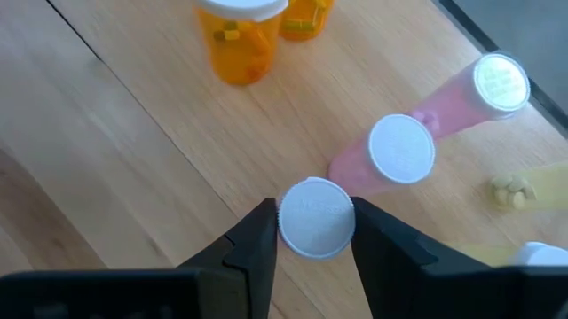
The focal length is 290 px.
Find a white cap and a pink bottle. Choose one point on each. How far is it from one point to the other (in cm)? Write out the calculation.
White cap: pixel (316, 209), depth: about 9.6 cm
Pink bottle: pixel (485, 92), depth: about 11.5 cm
Difference across the image: about 8.3 cm
Depth difference = 11.5 - 9.6 = 1.9 cm
Distance = sqrt(difference across the image^2 + depth difference^2) = sqrt(8.3^2 + 1.9^2) = 8.5 cm
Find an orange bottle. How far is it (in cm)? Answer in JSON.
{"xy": [237, 31], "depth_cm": 12.9}
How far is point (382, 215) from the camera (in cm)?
8.7
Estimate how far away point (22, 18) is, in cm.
29.3
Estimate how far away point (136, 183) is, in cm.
27.8
